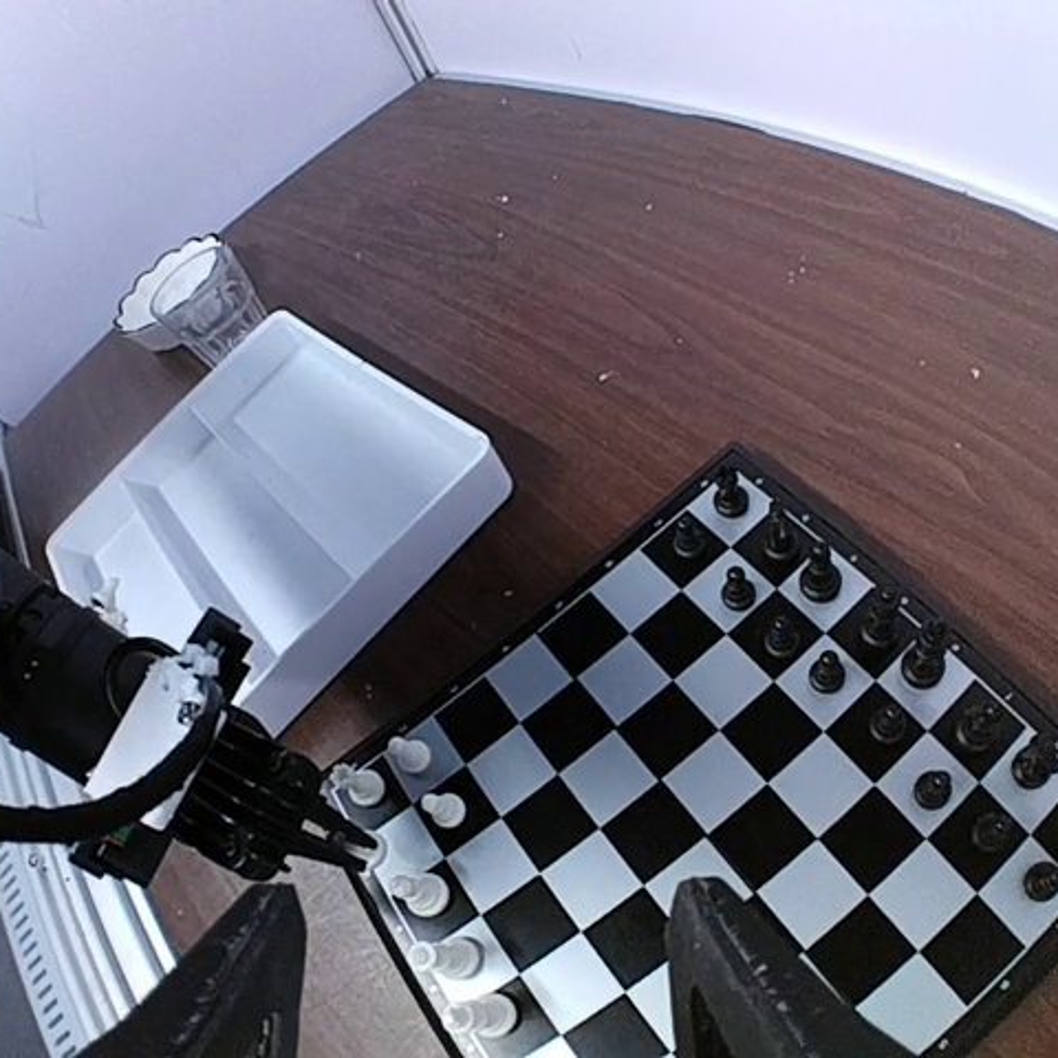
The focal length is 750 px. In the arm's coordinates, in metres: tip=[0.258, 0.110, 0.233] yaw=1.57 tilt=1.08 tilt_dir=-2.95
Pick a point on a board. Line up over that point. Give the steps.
Board: at (631, 748)
Going straight down, the gripper lands at: (676, 962)
Gap right in the image ≈ -0.009 m
Gap up in the image ≈ 0.093 m
Image right, in the arm's axes = (cos(yaw), sin(yaw)) = (cos(1.57), sin(1.57)) = (0.001, 1.000)
Image up, in the arm's axes = (-sin(yaw), cos(yaw)) = (-1.000, 0.001)
Move = gap right × image right + gap up × image up = -0.009 × (0.001, 1.000) + 0.093 × (-1.000, 0.001) = (-0.093, -0.009) m
Goal = tip + move = (0.258, 0.110) + (-0.093, -0.009) = (0.165, 0.101) m
Length of the move = √((-0.093)² + (-0.009)²) = 0.093 m
Lined up before the move (within 0.02 m)? 0.093 ≥ 0.02, so no
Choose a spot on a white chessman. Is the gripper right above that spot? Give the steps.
White chessman: at (455, 957)
Going straight down, the gripper lands at: (676, 962)
Gap right in the image ≈ -0.090 m
Gap up in the image ≈ 0.008 m
Image right, in the arm's axes = (cos(yaw), sin(yaw)) = (cos(1.57), sin(1.57)) = (0.001, 1.000)
Image up, in the arm's axes = (-sin(yaw), cos(yaw)) = (-1.000, 0.001)
Move = gap right × image right + gap up × image up = -0.090 × (0.001, 1.000) + 0.008 × (-1.000, 0.001) = (-0.008, -0.090) m
Goal = tip + move = (0.258, 0.110) + (-0.008, -0.090) = (0.250, 0.020) m
Length of the move = √((-0.008)² + (-0.090)²) = 0.090 m
Lined up (within 0.02 m)? 0.090 ≥ 0.02, so no
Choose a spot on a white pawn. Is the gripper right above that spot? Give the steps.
White pawn: at (490, 1015)
Going straight down, the gripper lands at: (676, 962)
Gap right in the image ≈ -0.073 m
Gap up in the image ≈ -0.018 m
Image right, in the arm's axes = (cos(yaw), sin(yaw)) = (cos(1.57), sin(1.57)) = (0.001, 1.000)
Image up, in the arm's axes = (-sin(yaw), cos(yaw)) = (-1.000, 0.001)
Move = gap right × image right + gap up × image up = -0.073 × (0.001, 1.000) + (-0.018) × (-1.000, 0.001) = (0.018, -0.073) m
Goal = tip + move = (0.258, 0.110) + (0.018, -0.073) = (0.276, 0.037) m
Length of the move = √(0.018² + (-0.073)²) = 0.075 m
Lined up (within 0.02 m)? 0.075 ≥ 0.02, so no
